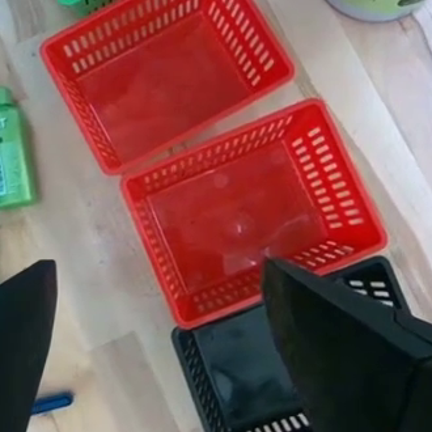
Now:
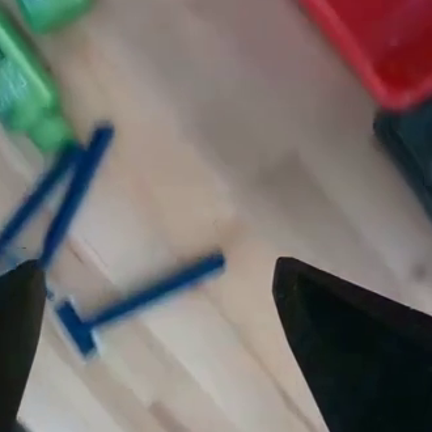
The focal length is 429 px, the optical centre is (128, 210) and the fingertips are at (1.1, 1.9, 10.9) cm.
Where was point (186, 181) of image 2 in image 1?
[62, 334]
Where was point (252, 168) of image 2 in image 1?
[106, 337]
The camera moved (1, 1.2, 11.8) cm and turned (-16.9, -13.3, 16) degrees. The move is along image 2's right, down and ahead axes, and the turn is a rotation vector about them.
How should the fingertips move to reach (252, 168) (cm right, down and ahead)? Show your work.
In image 1: (106, 337)
Lens distortion: small
Corrected for the turn = (106, 337) rotated by (16.9, 13.3, -16) degrees = (223, 197)
Parallax in x = 223 - 252 = -29 px
Pixels from centre = 223 - 128 = 95 px
Depth = (focal length · move right - pixels from centre · move ahead) / parallax = (429 · 1 - 95 · 11.8) / (-29) = (429 - 1121) / (-29) = -692 / (-29) = 23.9 cm
Right of the camera = (x - centre x) · depth / focal length = (252 - 128) · 23.9 / 429 = 6.9 cm
Down from the camera = (y - centre y) · depth / focal length = (168 - 210) · 23.9 / 429 = -2.3 cm
Offset = (right, down, depth) - fingertips = (6.9, -2.3, 23.9) - (1.1, 1.9, 10.9) = (5.8, -4.2, 13.0) cm
Between the fingers? no
